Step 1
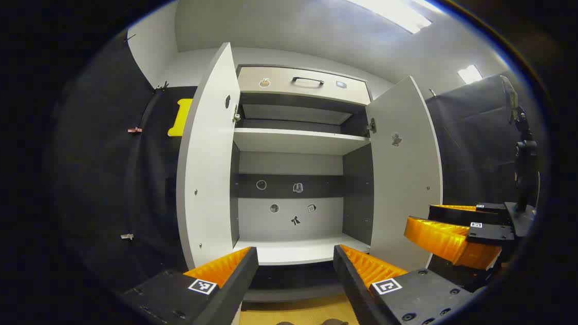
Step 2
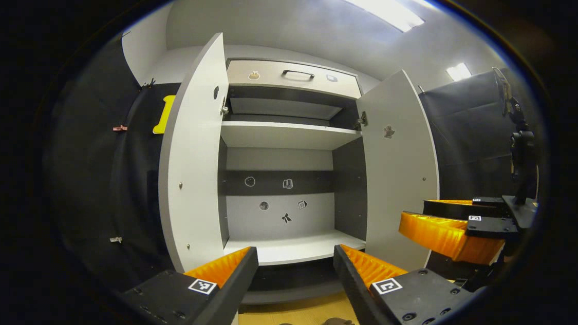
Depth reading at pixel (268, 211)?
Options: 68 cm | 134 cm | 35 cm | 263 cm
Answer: 68 cm
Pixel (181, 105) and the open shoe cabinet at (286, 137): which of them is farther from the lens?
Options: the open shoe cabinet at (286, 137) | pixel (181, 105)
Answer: the open shoe cabinet at (286, 137)
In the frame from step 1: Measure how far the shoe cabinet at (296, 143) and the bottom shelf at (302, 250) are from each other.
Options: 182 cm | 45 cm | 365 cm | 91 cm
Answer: 45 cm
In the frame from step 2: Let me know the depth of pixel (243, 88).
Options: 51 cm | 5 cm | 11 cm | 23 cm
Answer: 51 cm
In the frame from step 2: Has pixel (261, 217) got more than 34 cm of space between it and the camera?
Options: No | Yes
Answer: Yes
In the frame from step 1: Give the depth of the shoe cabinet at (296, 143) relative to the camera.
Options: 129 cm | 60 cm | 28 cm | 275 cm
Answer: 60 cm
